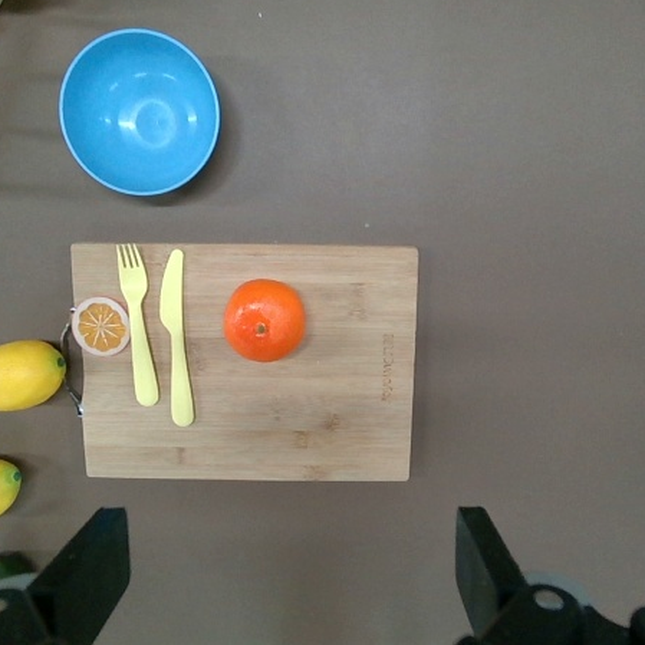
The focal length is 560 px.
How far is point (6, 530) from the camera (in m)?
0.584
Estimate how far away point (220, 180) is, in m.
0.527
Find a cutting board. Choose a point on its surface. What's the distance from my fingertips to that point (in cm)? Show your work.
Where the fingertips would meet: at (294, 519), depth ≈ 16.4 cm
Cutting board: at (319, 414), depth ≈ 55.2 cm
Forward = object depth - fingertip depth = 55.2 - 16.4 = 38.8 cm
Right of the fingertips ≈ 0.1 cm
Down from the fingertips ≈ 4.2 cm
Total distance = sqrt(forward^2 + right^2 + down^2) = sqrt(38.8^2 + 0.1^2 + 4.2^2) = 39.0 cm
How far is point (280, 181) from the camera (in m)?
0.527
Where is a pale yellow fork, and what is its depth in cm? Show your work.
Position in the image: (134, 282)
Edge pixels: (129, 245), (149, 406)
Size in pixels = sqrt((149 - 129)^2 + (406 - 245)^2) = 162 px
Actual size ≈ 15.7 cm
Depth = focal length * actual size / size in pixels = 560 * 15.7 / 162 = 54.3 cm
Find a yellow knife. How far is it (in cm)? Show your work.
Position in the image: (173, 282)
Edge pixels: (169, 256), (181, 425)
Size in pixels = sqrt((181 - 169)^2 + (425 - 256)^2) = 169 px
Actual size ≈ 16.6 cm
Depth = focal length * actual size / size in pixels = 560 * 16.6 / 169 = 55.0 cm
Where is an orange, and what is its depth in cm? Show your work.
Position in the image: (265, 313)
Edge pixels: (223, 320), (305, 320)
Size in pixels = 305 - 223 = 82 px
Actual size ≈ 7.1 cm
Depth = focal length * actual size / size in pixels = 560 * 7.1 / 82 = 48.5 cm
